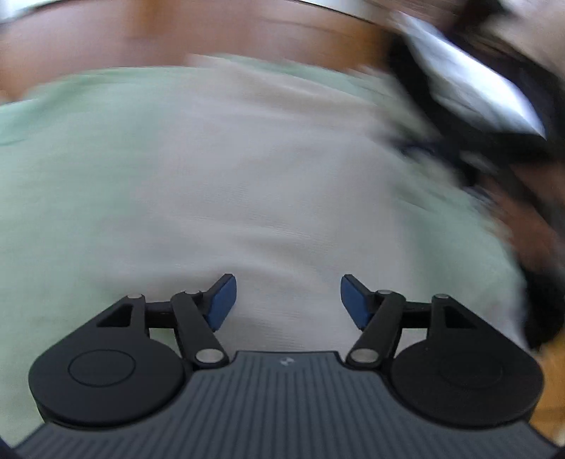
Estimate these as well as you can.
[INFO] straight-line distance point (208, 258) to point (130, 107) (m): 0.215
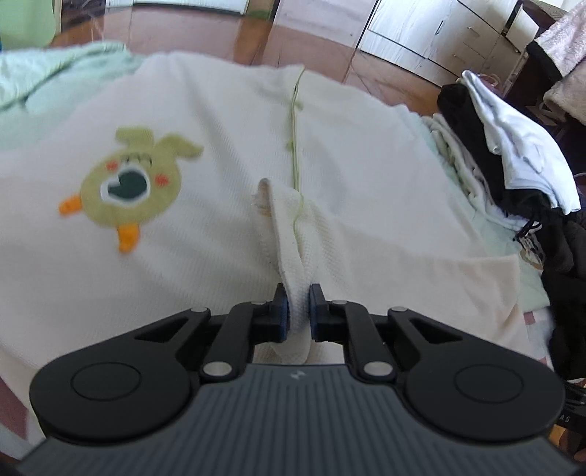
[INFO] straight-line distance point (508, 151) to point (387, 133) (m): 0.219
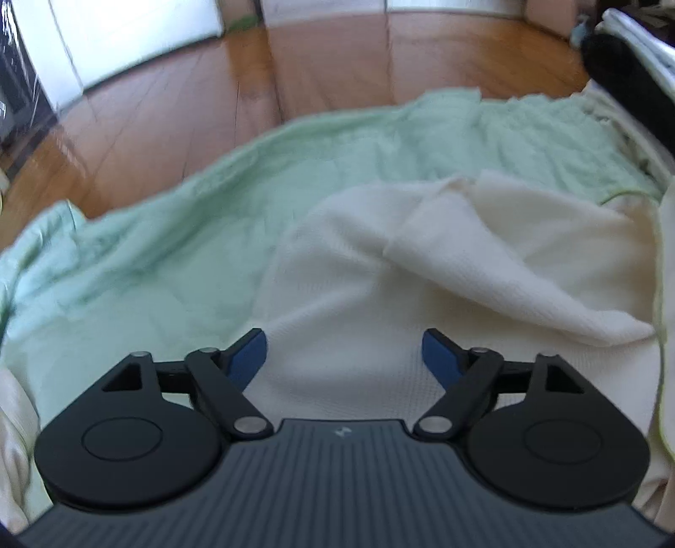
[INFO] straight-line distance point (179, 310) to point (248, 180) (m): 0.123
